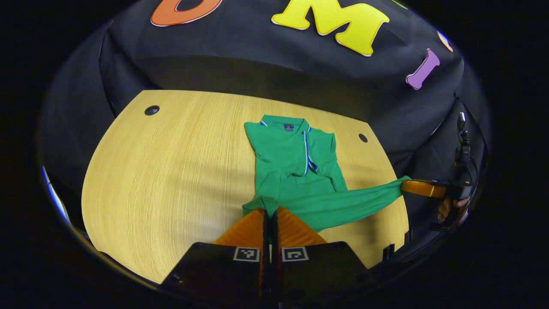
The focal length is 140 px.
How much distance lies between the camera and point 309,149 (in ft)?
1.012

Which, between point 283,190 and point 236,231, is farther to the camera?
point 283,190

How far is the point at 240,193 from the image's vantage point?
228 millimetres

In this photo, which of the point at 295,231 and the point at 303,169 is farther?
the point at 303,169

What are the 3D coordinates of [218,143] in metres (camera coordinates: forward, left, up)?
(0.265, 0.114, 0.030)

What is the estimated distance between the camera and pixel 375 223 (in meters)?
0.253

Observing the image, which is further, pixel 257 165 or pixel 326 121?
pixel 326 121

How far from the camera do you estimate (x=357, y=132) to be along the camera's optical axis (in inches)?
15.87

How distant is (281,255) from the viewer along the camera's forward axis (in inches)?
2.37

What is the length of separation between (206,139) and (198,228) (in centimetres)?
19.8

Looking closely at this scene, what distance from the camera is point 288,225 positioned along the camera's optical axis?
0.103 m

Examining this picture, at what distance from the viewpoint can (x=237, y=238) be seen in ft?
0.261

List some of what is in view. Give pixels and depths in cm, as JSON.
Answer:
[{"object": "shirt", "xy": [296, 165], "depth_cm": 27.8}]

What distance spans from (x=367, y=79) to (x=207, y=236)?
564 millimetres

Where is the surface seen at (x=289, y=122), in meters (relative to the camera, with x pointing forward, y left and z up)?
(0.337, -0.040, 0.095)

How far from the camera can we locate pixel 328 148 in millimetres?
329

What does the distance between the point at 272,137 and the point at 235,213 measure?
0.194 meters

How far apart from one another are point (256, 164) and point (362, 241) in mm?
341
